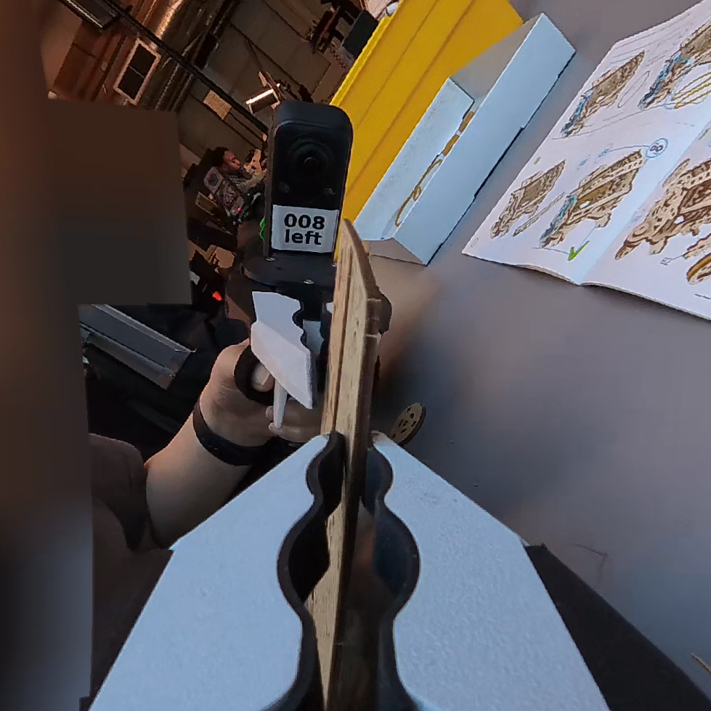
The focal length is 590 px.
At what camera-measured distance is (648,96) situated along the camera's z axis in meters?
0.299

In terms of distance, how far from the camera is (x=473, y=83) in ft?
1.962

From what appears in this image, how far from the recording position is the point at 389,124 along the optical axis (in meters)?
0.623

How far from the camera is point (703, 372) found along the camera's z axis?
0.567 feet

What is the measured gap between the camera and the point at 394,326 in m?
0.439

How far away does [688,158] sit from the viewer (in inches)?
9.52

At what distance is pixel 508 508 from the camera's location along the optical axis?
0.675 feet

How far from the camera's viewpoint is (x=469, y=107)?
62.3 centimetres

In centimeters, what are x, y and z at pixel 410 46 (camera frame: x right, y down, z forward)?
(4.9, -26.4, 60.9)

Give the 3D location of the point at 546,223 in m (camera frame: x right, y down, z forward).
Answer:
(0.094, -0.059, 0.311)

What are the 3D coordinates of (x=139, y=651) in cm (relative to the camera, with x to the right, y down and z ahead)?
(-2.9, 3.9, 7.0)

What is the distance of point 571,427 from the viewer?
205 mm
